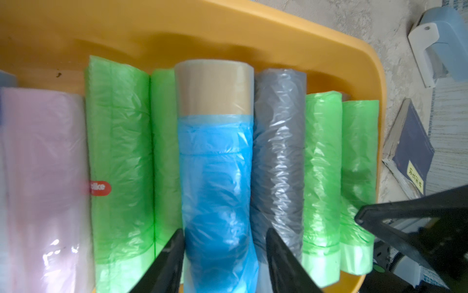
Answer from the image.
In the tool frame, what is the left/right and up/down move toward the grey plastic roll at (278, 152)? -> Slide 3.3 cm right and 3.6 cm up.
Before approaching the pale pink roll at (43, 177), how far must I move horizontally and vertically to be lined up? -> Jog 10.5 cm left and 2.9 cm up.
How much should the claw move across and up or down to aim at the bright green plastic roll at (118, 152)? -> Adjust 6.8 cm left and 3.5 cm up.
